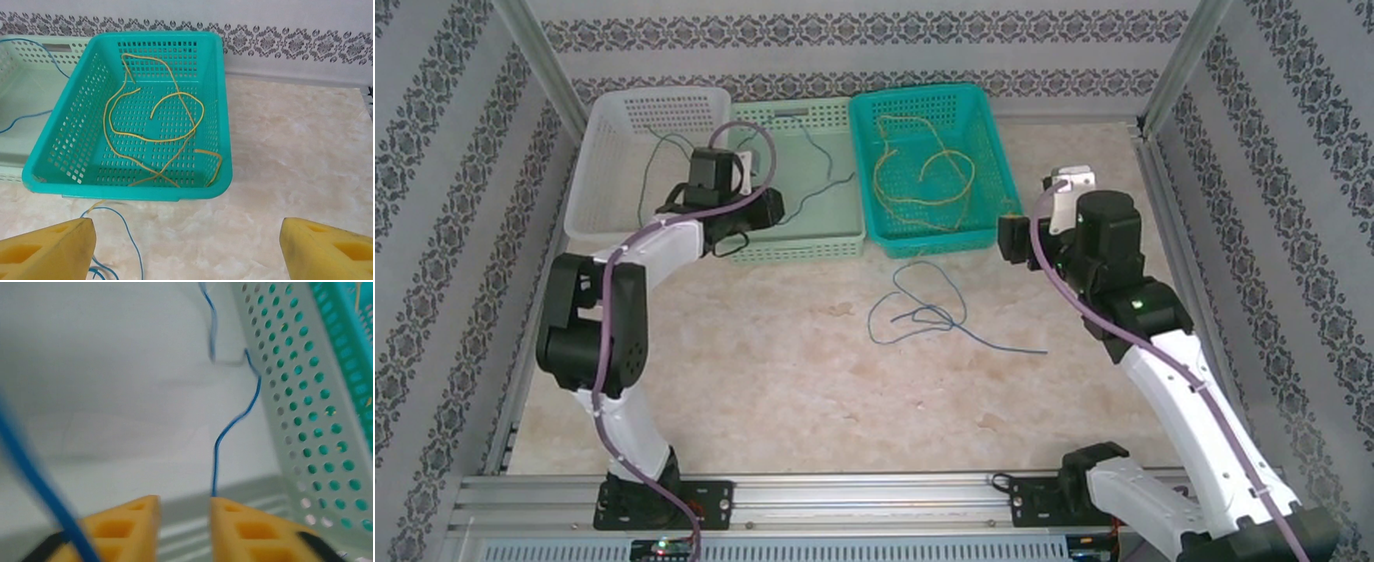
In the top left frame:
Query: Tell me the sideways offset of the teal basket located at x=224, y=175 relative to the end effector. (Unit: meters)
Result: right 0.045m
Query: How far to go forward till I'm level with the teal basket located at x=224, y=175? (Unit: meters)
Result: ~0.161m
